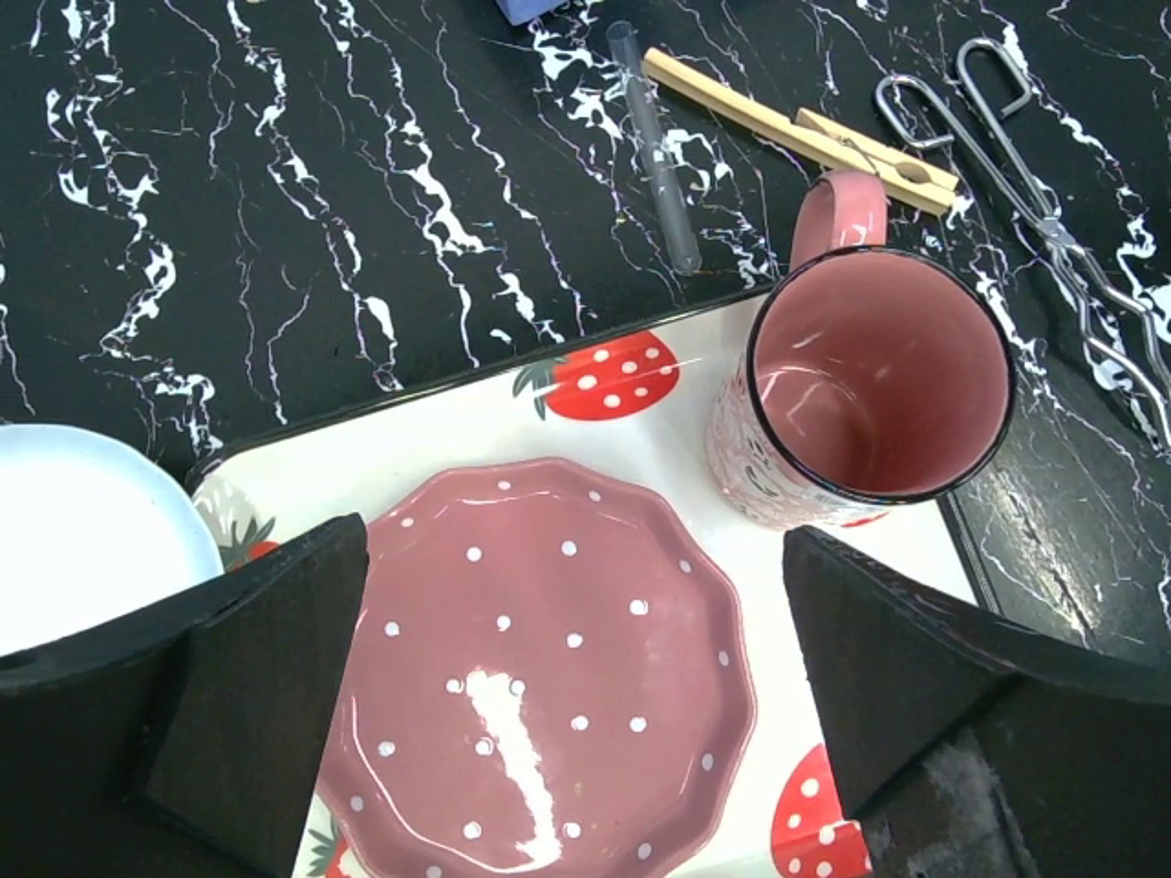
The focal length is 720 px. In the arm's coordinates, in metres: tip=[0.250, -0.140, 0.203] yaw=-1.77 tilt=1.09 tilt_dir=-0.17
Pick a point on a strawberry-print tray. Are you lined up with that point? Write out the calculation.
Strawberry-print tray: pixel (619, 406)
Where the gripper would land if lowered straight down: (598, 576)
Offset right in the image ≈ 0.009 m
Offset up in the image ≈ 0.082 m
Image right, in the arm's axes = (cos(yaw), sin(yaw)) = (cos(-1.77), sin(-1.77)) = (-0.198, -0.980)
Image up, in the arm's axes = (-sin(yaw), cos(yaw)) = (0.980, -0.198)
Move = offset right × image right + offset up × image up = 0.009 × (-0.198, -0.980) + 0.082 × (0.980, -0.198) = (0.079, -0.025) m
Target = tip + move = (0.250, -0.140) + (0.079, -0.025) = (0.329, -0.165) m
Distance to move = √(0.079² + (-0.025)²) = 0.083 m
Lined up (within 0.02 m)? 0.083 ≥ 0.02, so no
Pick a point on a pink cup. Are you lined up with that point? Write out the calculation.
Pink cup: pixel (864, 403)
Where the gripper would land if lowered straight down: (598, 576)
Offset right in the image ≈ 0.121 m
Offset up in the image ≈ 0.078 m
Image right, in the arm's axes = (cos(yaw), sin(yaw)) = (cos(-1.77), sin(-1.77)) = (-0.198, -0.980)
Image up, in the arm's axes = (-sin(yaw), cos(yaw)) = (0.980, -0.198)
Move = offset right × image right + offset up × image up = 0.121 × (-0.198, -0.980) + 0.078 × (0.980, -0.198) = (0.052, -0.134) m
Target = tip + move = (0.250, -0.140) + (0.052, -0.134) = (0.302, -0.274) m
Distance to move = √(0.052² + (-0.134)²) = 0.144 m
Lined up (within 0.02 m)? 0.144 ≥ 0.02, so no
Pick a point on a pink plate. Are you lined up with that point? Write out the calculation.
Pink plate: pixel (546, 705)
Where the gripper would land if lowered straight down: (598, 576)
Offset right in the image ≈ -0.022 m
Offset up in the image ≈ -0.057 m
Image right, in the arm's axes = (cos(yaw), sin(yaw)) = (cos(-1.77), sin(-1.77)) = (-0.198, -0.980)
Image up, in the arm's axes = (-sin(yaw), cos(yaw)) = (0.980, -0.198)
Move = offset right × image right + offset up × image up = -0.022 × (-0.198, -0.980) + (-0.057) × (0.980, -0.198) = (-0.052, 0.033) m
Target = tip + move = (0.250, -0.140) + (-0.052, 0.033) = (0.198, -0.107) m
Distance to move = √((-0.052)² + 0.033²) = 0.062 m
Lined up (within 0.02 m)? 0.062 ≥ 0.02, so no
